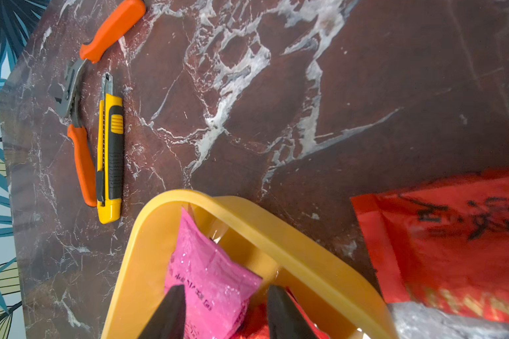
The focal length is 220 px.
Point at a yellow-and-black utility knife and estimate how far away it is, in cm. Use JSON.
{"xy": [110, 107], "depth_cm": 24.2}
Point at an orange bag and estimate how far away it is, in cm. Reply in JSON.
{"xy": [456, 236], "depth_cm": 9.5}
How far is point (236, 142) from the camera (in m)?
0.177
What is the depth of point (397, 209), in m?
0.110
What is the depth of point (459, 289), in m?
0.095
